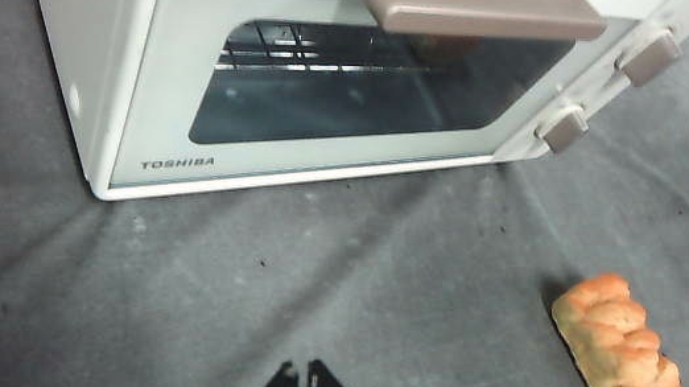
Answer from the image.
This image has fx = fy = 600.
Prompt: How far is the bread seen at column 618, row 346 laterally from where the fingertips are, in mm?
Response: 212 mm right

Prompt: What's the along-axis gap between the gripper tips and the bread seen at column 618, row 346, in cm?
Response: Approximately 24.0 cm

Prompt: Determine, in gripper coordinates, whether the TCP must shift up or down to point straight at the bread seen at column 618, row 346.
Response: Down

